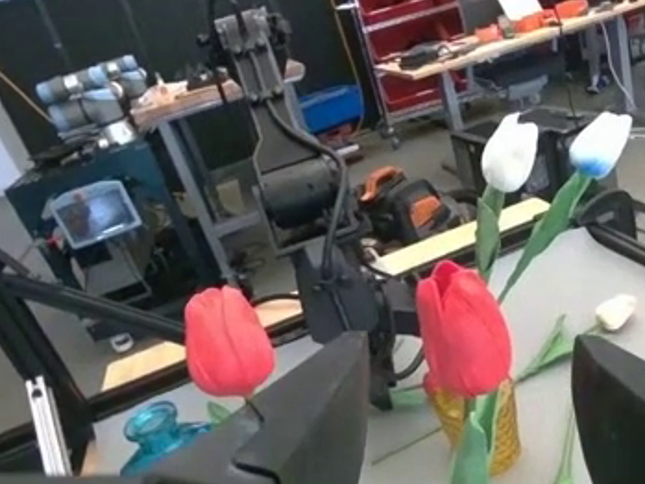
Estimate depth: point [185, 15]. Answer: 4526 millimeters
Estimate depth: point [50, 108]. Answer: 2617 millimeters
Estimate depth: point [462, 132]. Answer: 2657 millimeters
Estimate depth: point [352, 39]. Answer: 4576 millimeters
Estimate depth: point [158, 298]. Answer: 3012 millimeters
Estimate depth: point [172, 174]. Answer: 3080 millimeters
